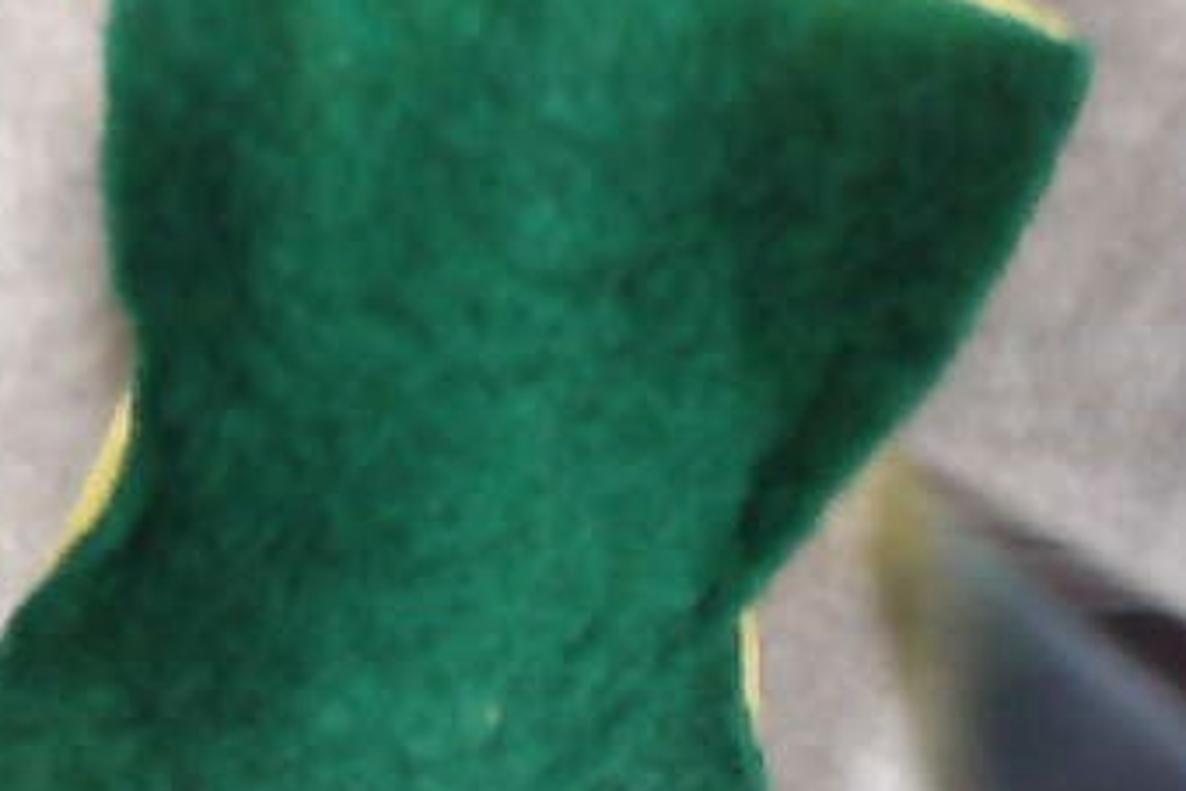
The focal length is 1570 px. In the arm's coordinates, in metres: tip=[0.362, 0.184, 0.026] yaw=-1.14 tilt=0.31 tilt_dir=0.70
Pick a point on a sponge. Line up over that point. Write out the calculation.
Sponge: at (502, 397)
Going straight down, the gripper lands at: (421, 485)
Error right in the image ≈ 0.007 m
Error up in the image ≈ 0.012 m
Image right, in the arm's axes = (cos(yaw), sin(yaw)) = (cos(-1.14), sin(-1.14)) = (0.418, -0.909)
Image up, in the arm's axes = (-sin(yaw), cos(yaw)) = (0.909, 0.418)
Move = error right × image right + error up × image up = 0.007 × (0.418, -0.909) + 0.012 × (0.909, 0.418) = (0.014, -0.001) m
Target = tip + move = (0.362, 0.184) + (0.014, -0.001) = (0.376, 0.183) m
Length of the move = √(0.014² + (-0.001)²) = 0.014 m
Lined up already (within 0.02 m)? 0.014 < 0.02, so yes
